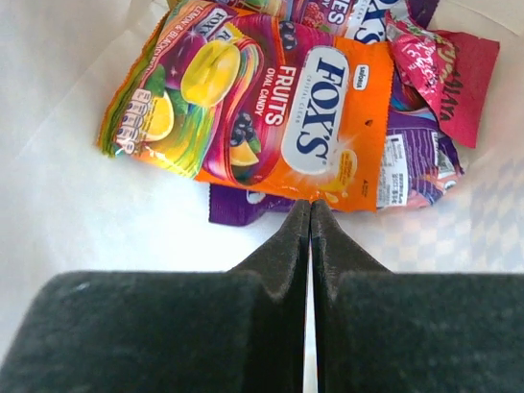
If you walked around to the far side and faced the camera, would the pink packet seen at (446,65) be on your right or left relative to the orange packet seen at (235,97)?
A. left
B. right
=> A.
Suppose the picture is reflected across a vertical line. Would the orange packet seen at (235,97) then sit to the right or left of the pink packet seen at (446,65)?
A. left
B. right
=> B.
